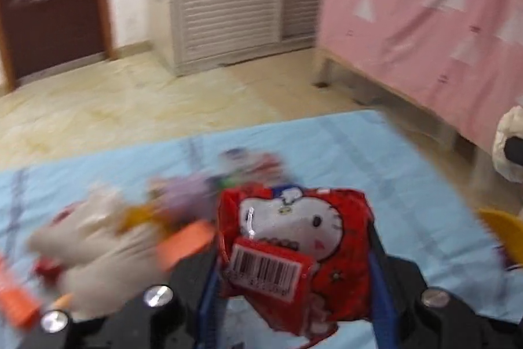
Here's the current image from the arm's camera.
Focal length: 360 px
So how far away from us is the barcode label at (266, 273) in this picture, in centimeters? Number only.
9.5
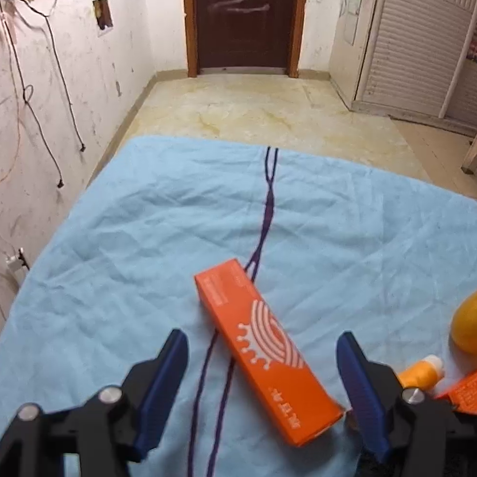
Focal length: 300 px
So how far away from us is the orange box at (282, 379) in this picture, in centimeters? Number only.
11.8
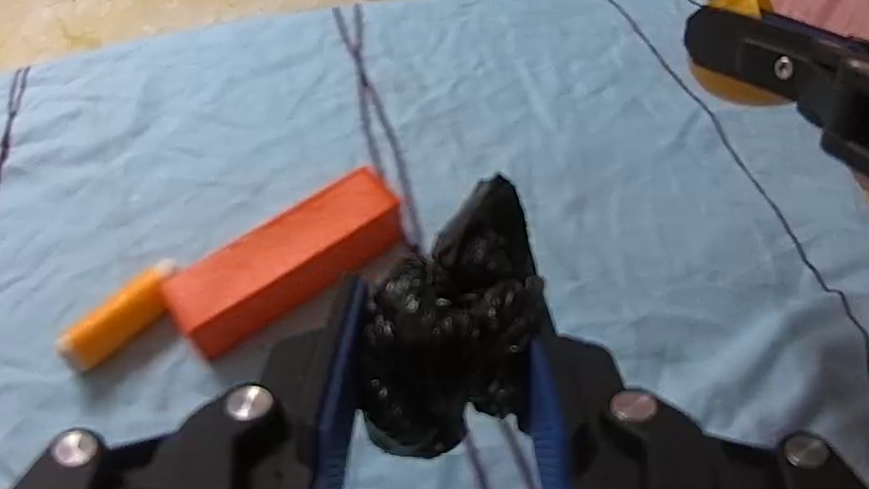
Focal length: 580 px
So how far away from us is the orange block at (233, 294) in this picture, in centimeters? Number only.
18.1
